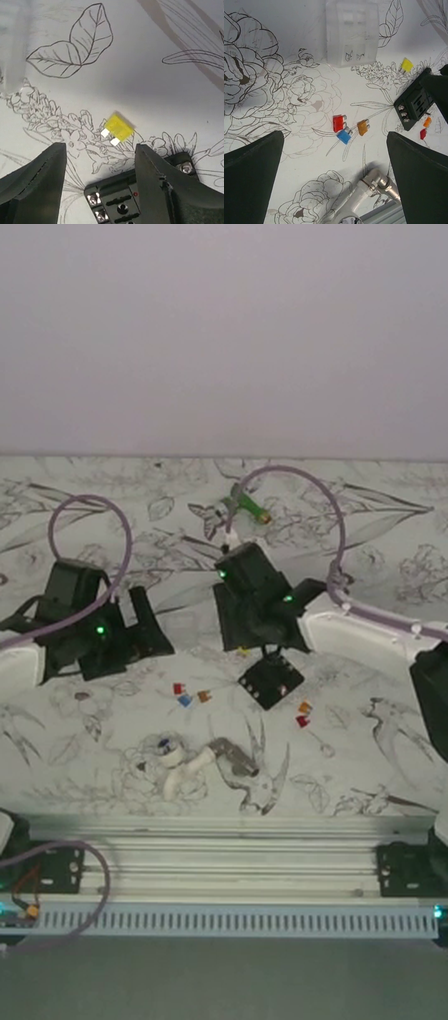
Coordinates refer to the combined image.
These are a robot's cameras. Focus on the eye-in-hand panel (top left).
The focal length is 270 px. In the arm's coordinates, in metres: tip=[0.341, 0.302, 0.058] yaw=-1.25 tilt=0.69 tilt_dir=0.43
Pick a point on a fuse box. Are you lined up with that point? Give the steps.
Fuse box: at (119, 214)
Spot straight below the gripper: (103, 129)
Error right in the image ≈ 0.013 m
Error up in the image ≈ -0.058 m
Image right, in the arm's axes = (cos(yaw), sin(yaw)) = (cos(-1.25), sin(-1.25)) = (0.315, -0.949)
Image up, in the arm's axes = (-sin(yaw), cos(yaw)) = (0.949, 0.315)
Move = error right × image right + error up × image up = 0.013 × (0.315, -0.949) + (-0.058) × (0.949, 0.315) = (-0.051, -0.031) m
New position = tip + move = (0.341, 0.302) + (-0.051, -0.031) = (0.290, 0.271) m
Length of the move = √((-0.051)² + (-0.031)²) = 0.060 m
Lined up (within 0.02 m)? 0.060 ≥ 0.02, so no
